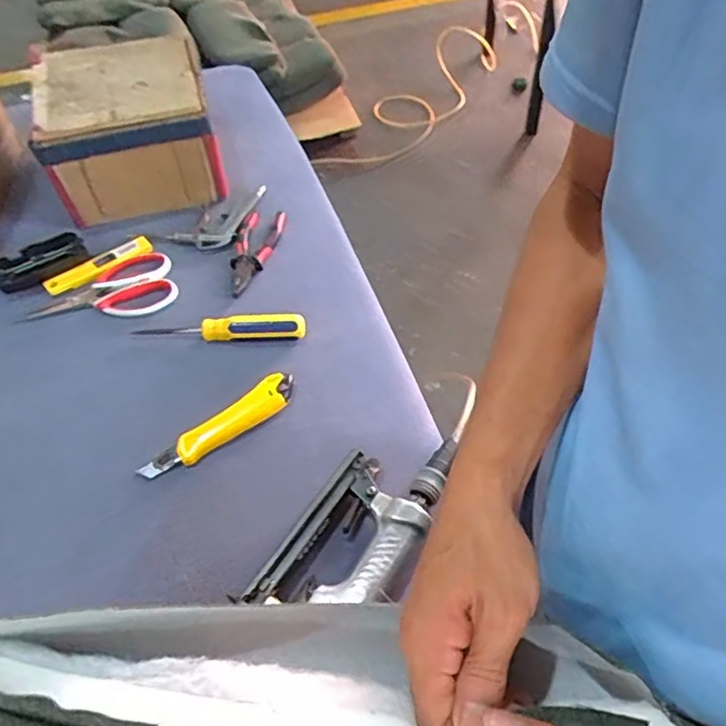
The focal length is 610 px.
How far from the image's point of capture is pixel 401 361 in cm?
68.5

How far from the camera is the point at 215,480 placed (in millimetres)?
597

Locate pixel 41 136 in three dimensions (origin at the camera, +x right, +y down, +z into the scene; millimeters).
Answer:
(-387, -272, 759)

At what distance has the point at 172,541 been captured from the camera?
56.3 cm

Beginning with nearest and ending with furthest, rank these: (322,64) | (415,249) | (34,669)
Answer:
(34,669)
(415,249)
(322,64)

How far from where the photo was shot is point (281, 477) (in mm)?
606

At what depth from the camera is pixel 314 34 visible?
2.267 metres

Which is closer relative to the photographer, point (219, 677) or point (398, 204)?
point (219, 677)

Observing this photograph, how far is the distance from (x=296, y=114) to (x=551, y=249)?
1.904 metres

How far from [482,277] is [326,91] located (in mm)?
916

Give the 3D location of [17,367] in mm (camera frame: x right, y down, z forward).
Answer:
(-394, 6, 705)

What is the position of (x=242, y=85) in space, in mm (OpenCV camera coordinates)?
(-198, -453, 1034)

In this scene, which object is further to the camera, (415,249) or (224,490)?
(415,249)

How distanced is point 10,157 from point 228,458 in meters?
0.618

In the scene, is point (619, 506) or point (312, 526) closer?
point (619, 506)

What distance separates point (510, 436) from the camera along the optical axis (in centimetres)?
33.5

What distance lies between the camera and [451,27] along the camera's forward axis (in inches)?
95.41

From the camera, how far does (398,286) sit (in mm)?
1829

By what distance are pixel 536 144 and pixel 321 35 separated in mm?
885

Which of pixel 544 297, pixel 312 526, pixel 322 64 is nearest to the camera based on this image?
pixel 544 297

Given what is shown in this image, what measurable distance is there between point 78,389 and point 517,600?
0.555 metres

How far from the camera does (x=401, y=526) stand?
1.725 ft

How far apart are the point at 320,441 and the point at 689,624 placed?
0.405 meters
